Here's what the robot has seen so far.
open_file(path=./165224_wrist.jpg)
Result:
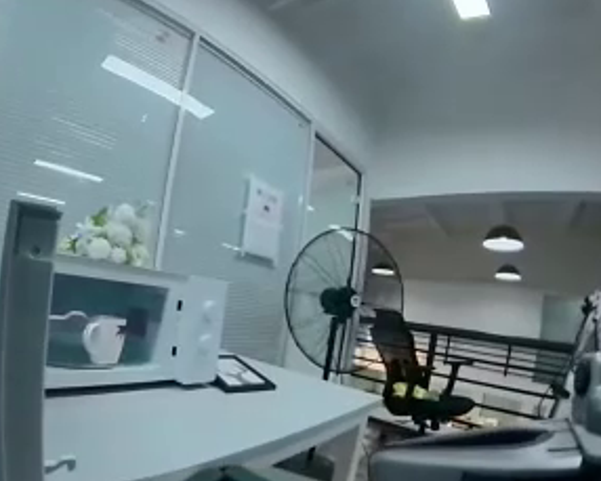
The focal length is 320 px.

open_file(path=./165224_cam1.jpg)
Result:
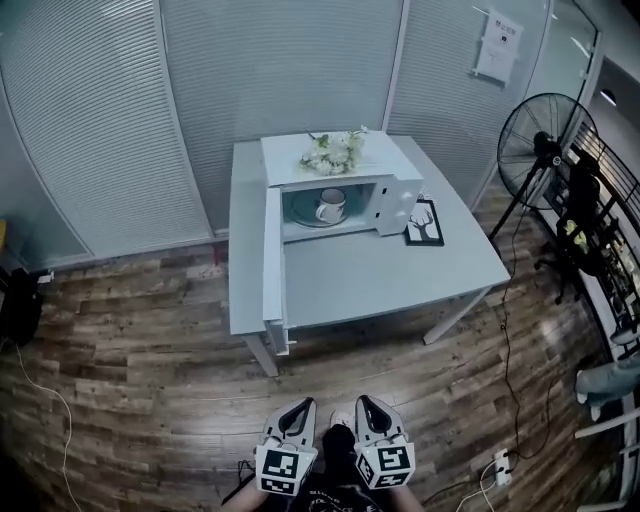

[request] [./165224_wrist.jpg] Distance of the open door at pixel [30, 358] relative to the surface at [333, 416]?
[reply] 0.61 m.
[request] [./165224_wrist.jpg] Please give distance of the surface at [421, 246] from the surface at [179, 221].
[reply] 3.61 m.
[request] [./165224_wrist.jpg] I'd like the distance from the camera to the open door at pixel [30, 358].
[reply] 0.13 m.
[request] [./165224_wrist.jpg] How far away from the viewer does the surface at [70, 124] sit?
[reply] 1.05 m.
